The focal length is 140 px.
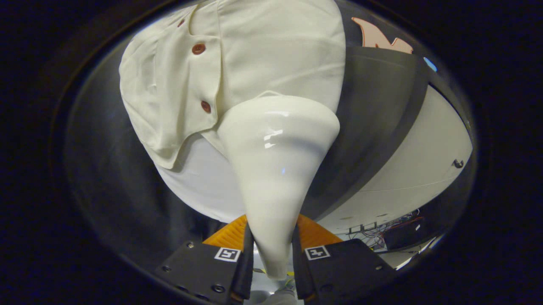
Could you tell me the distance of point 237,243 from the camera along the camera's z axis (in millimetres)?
77
